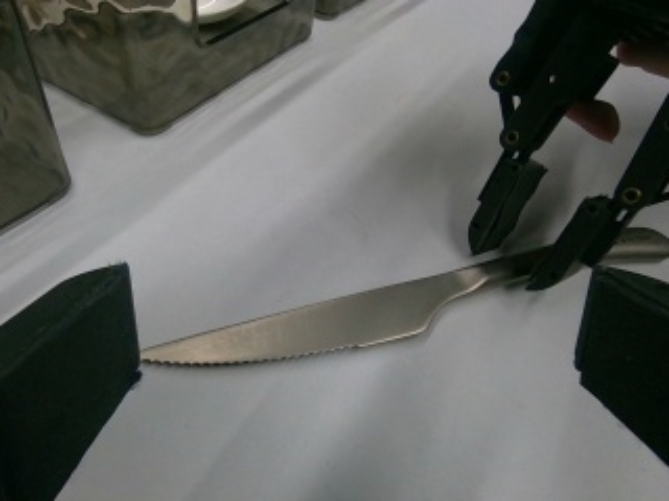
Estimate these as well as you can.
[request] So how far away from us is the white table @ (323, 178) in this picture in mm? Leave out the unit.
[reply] 212
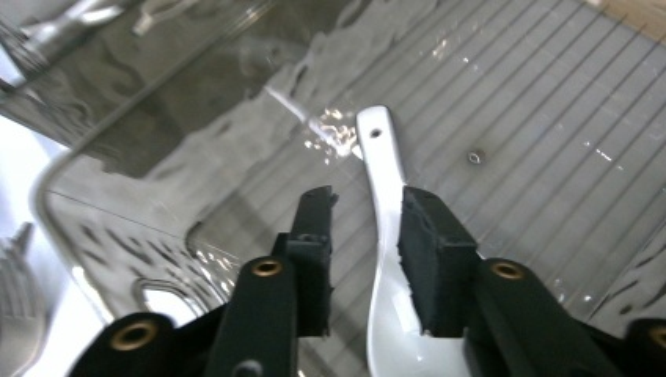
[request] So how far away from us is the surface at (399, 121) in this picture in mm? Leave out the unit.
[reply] 171
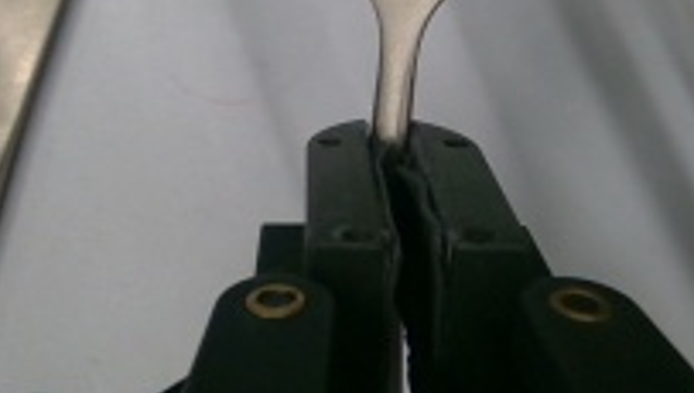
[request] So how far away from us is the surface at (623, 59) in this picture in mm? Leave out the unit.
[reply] 151
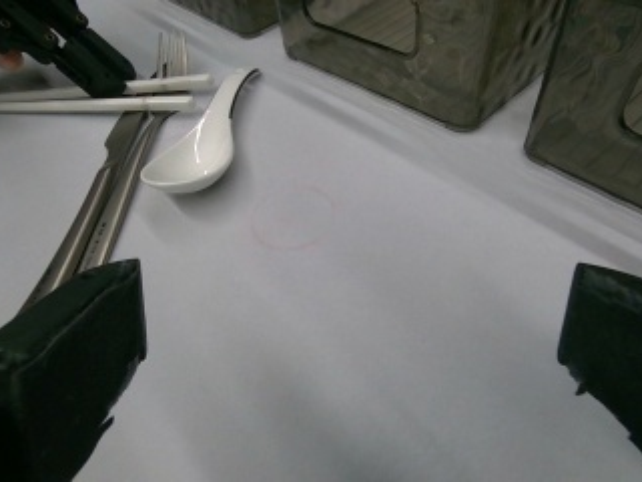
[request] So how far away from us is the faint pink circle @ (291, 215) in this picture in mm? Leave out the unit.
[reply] 203
